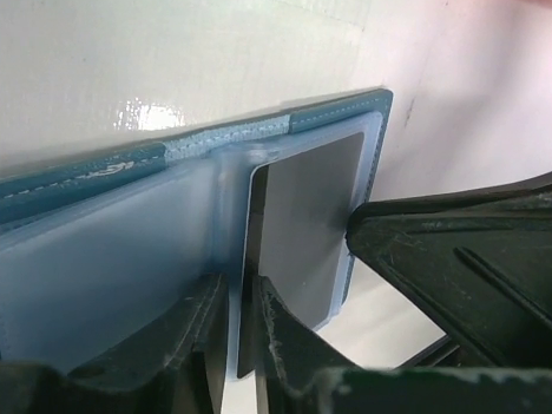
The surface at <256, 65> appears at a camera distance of 12.6 centimeters.
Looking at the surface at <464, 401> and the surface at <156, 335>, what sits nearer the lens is the surface at <464, 401>.
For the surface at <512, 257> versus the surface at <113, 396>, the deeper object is the surface at <512, 257>.
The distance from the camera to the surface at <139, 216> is 10.7 centimeters.
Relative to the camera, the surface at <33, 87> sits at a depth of 8.8 centimeters.
